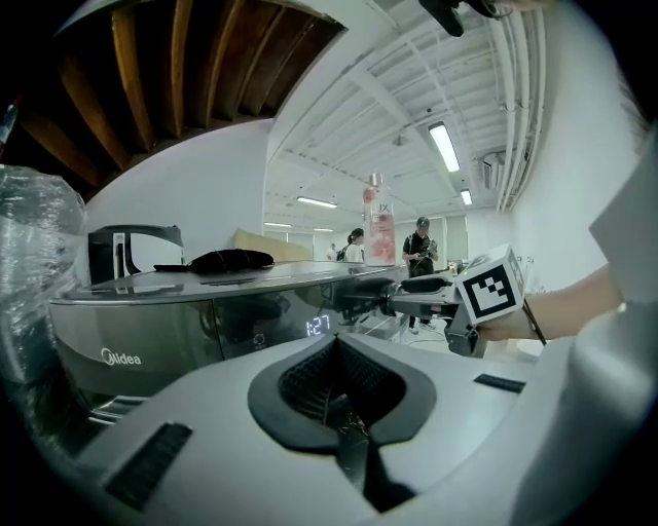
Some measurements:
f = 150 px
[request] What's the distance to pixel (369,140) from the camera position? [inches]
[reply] 75.2 inches
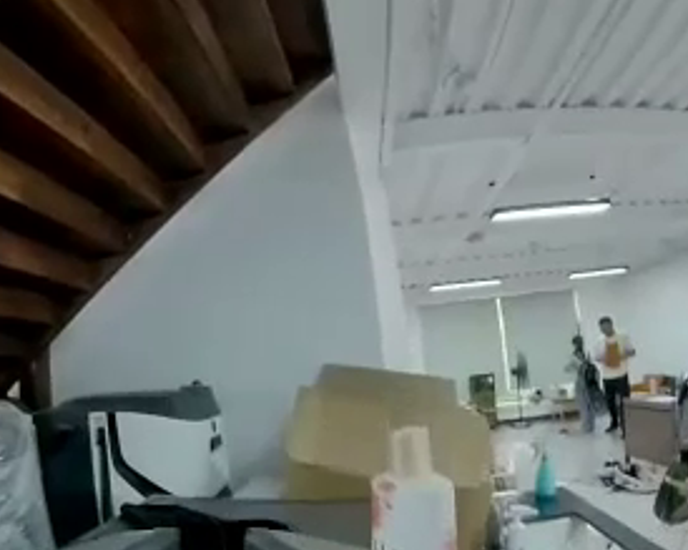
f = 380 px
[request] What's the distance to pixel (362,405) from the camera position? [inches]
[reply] 43.3 inches
